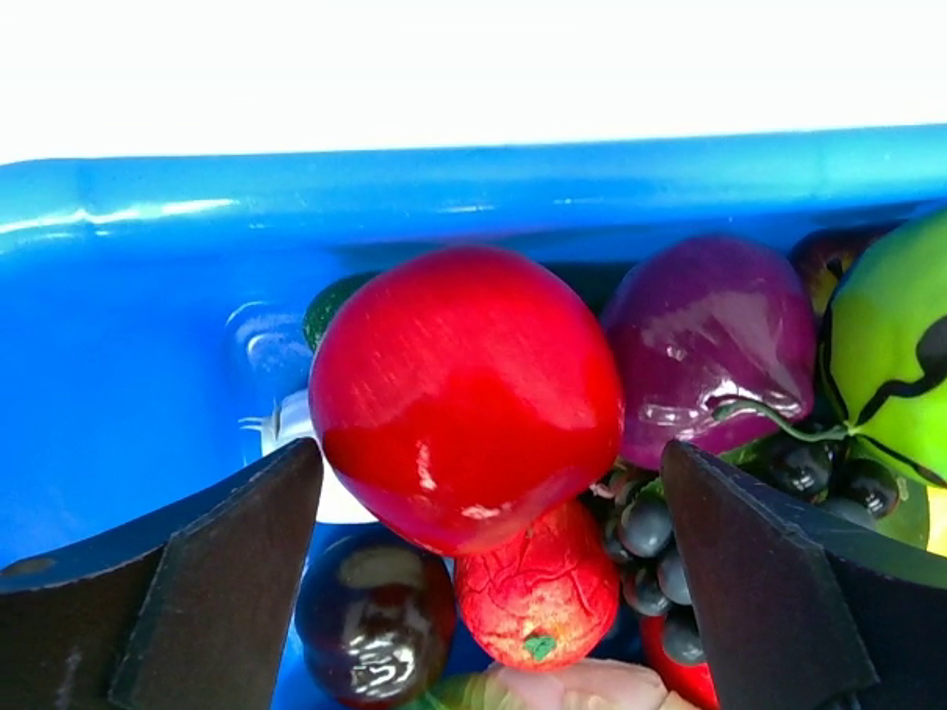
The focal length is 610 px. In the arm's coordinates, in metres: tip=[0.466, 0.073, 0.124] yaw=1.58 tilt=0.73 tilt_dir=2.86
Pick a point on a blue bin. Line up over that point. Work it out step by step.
Blue bin: at (110, 313)
Where the gripper would land: (495, 460)
Offset right in the picture: about -0.093 m
Offset up in the picture: about 0.034 m
Picture right, in the arm's axes = (cos(yaw), sin(yaw)) = (cos(1.58), sin(1.58)) = (-0.009, 1.000)
Picture up, in the arm's axes = (-sin(yaw), cos(yaw)) = (-1.000, -0.009)
Move = offset right * picture right + offset up * picture up = -0.093 * (-0.009, 1.000) + 0.034 * (-1.000, -0.009) = (-0.033, -0.093) m
New position = tip + move = (0.466, 0.073) + (-0.033, -0.093) = (0.433, -0.020) m
Length of the move = sqrt((-0.033)^2 + (-0.093)^2) = 0.099 m
Lined up already (within 0.02 m)? 0.099 >= 0.02, so no
